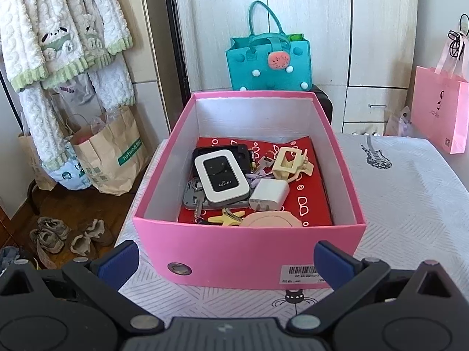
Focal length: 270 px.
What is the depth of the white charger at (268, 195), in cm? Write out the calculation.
Actual size ~ 4.4 cm
Opposite edges: (254, 188), (283, 202)
Size in the image = sqrt((283 - 254)**2 + (202 - 188)**2) = 32 px
Depth = focal length * actual size / size in the image = 270 * 4.4 / 32 = 37.1 cm
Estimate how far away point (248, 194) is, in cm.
36.6
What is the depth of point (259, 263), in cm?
24.8
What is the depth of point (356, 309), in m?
0.060
